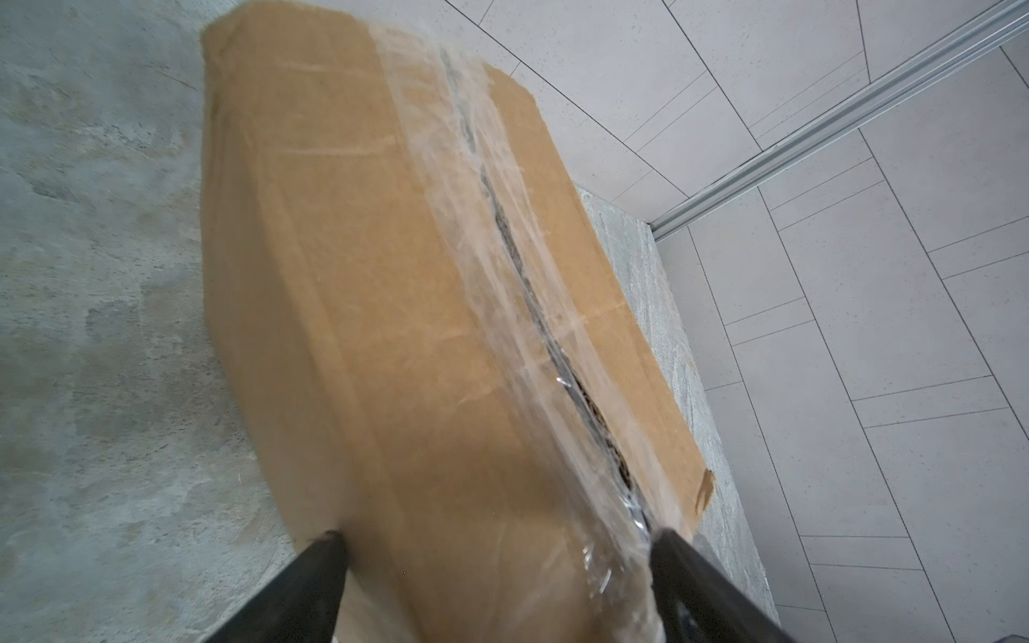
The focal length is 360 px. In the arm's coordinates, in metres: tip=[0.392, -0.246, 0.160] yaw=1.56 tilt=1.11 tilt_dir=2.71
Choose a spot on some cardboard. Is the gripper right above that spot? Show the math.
Cardboard: at (377, 400)
Where the gripper would land: (494, 550)
Error right in the picture ≈ -0.040 m
Error up in the picture ≈ 0.027 m
Picture right, in the arm's axes = (cos(yaw), sin(yaw)) = (cos(1.56), sin(1.56)) = (0.011, 1.000)
Picture up, in the arm's axes = (-sin(yaw), cos(yaw)) = (-1.000, 0.011)
Move = error right · picture right + error up · picture up = -0.040 · (0.011, 1.000) + 0.027 · (-1.000, 0.011) = (-0.027, -0.040) m
Goal = tip + move = (0.392, -0.246) + (-0.027, -0.040) = (0.365, -0.286) m
Distance to move = √((-0.027)² + (-0.040)²) = 0.048 m
Lined up (within 0.02 m)? 0.048 ≥ 0.02, so no
